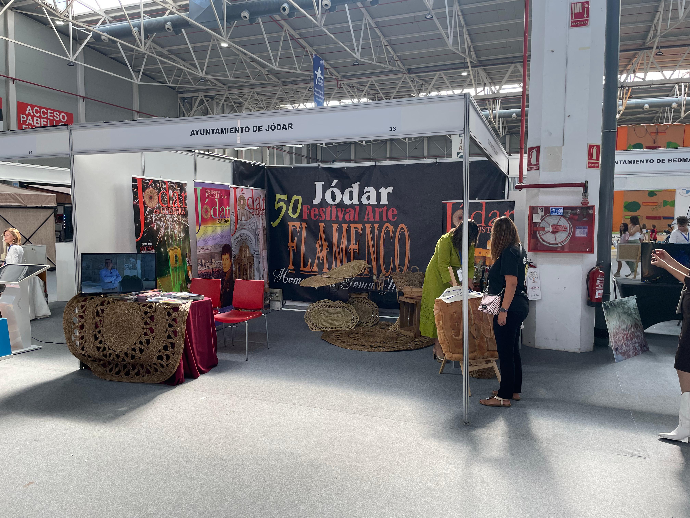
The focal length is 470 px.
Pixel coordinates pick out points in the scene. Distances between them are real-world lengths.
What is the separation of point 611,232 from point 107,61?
12677mm

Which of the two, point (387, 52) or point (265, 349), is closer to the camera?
point (265, 349)

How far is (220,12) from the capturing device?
27.0 ft

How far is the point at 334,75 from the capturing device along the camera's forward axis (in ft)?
42.4

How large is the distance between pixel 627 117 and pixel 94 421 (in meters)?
18.6

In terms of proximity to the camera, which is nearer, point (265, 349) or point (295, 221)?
point (265, 349)

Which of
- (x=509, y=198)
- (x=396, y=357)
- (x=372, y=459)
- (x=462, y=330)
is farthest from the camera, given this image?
(x=509, y=198)

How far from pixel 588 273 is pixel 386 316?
2.82 meters

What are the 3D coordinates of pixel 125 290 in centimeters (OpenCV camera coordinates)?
(-201, 29, 430)

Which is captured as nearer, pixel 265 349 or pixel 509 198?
pixel 265 349

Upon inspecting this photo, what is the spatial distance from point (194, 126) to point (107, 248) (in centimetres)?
189

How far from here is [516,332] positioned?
3385 millimetres

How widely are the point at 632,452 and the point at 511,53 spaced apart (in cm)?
1049

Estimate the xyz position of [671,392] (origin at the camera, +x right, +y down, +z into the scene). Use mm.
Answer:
(2584, 1060, 3723)

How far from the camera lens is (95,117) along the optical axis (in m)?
12.3

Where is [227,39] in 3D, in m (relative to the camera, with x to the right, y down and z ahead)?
(-2.30, -4.29, 9.20)

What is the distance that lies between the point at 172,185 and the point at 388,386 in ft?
12.0

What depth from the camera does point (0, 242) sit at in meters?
8.20

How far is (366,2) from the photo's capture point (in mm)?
7902

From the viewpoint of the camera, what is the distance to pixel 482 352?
13.1 feet

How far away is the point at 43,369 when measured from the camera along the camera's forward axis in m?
4.34

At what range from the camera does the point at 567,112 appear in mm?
4809

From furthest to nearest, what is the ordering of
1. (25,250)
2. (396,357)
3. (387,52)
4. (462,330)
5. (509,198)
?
(387,52) > (25,250) > (509,198) > (396,357) > (462,330)
